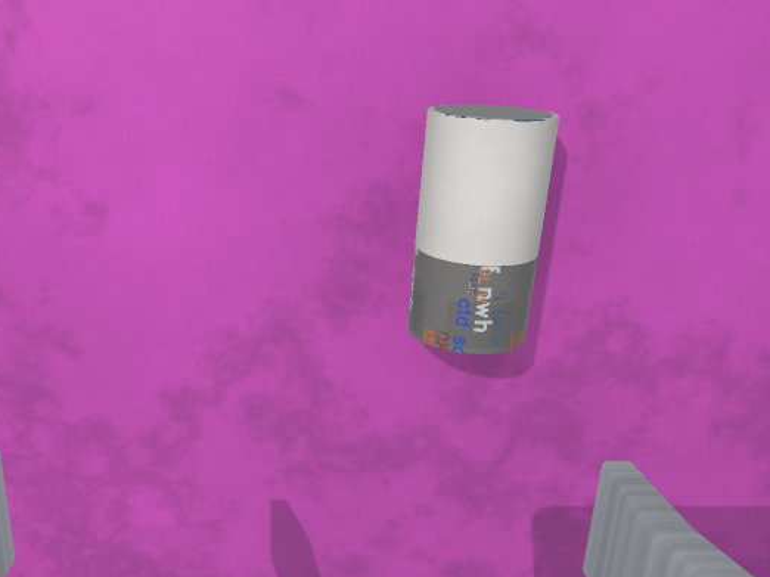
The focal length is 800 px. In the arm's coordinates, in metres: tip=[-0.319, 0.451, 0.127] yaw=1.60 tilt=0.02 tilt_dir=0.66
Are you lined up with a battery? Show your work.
Battery: pixel (480, 225)
Where the gripper would land: (298, 283)
Gap right in the image ≈ 0.045 m
Gap up in the image ≈ 0.027 m
Image right, in the arm's axes = (cos(yaw), sin(yaw)) = (cos(1.60), sin(1.60)) = (-0.029, 1.000)
Image up, in the arm's axes = (-sin(yaw), cos(yaw)) = (-1.000, -0.029)
Move = gap right × image right + gap up × image up = 0.045 × (-0.029, 1.000) + 0.027 × (-1.000, -0.029) = (-0.028, 0.044) m
Goal = tip + move = (-0.319, 0.451) + (-0.028, 0.044) = (-0.347, 0.495) m
Length of the move = √((-0.028)² + 0.044²) = 0.052 m
Lined up (within 0.02 m)? 0.052 ≥ 0.02, so no
